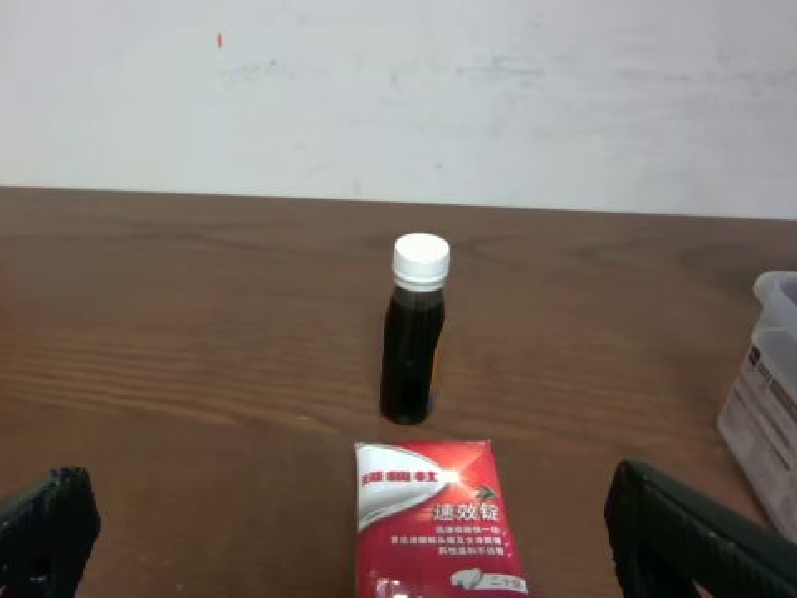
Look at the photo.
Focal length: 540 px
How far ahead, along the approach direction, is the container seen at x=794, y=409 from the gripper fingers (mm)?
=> Approximately 142 millimeters.
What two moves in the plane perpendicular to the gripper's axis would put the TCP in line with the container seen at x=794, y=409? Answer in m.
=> Aligning the claw with the container seen at x=794, y=409 in the tool frame takes 0.224 meters right and 0.092 meters down.
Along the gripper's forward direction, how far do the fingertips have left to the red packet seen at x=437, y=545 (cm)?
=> 8.5 centimeters forward.
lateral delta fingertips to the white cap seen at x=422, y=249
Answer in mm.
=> 44 millimeters right, more or less.
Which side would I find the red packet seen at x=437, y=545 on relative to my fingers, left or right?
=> Right for the red packet seen at x=437, y=545.
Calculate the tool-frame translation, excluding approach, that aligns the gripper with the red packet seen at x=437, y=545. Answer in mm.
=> It's 41 millimeters right and 118 millimeters down in the gripper's frame.
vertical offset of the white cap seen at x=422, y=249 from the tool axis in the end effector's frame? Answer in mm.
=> The up/down move of the end effector in its own frame that lines it up with the white cap seen at x=422, y=249 is 28 millimeters down.
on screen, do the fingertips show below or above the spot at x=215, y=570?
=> In the image, the fingertips are above the spot at x=215, y=570.
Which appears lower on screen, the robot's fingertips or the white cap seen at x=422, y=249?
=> In the image, the robot's fingertips appear lower than the white cap seen at x=422, y=249.
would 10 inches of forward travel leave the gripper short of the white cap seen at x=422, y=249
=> no
